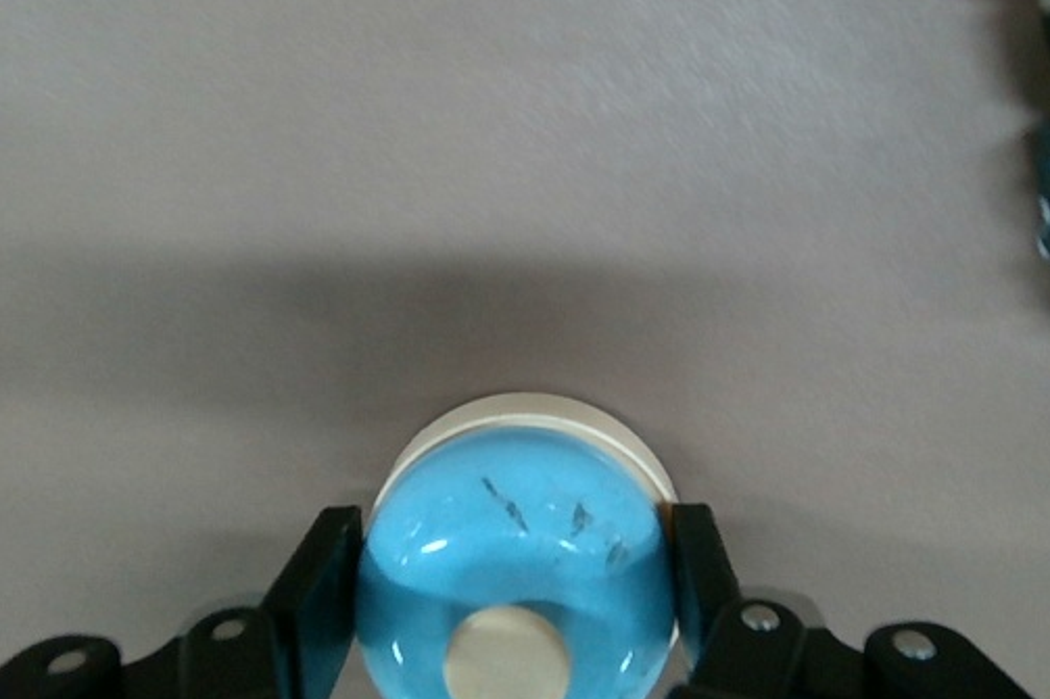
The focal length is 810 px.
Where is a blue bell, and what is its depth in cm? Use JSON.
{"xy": [514, 610], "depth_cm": 12.5}
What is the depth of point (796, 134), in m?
0.16
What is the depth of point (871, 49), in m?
0.16
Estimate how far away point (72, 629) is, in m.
0.17
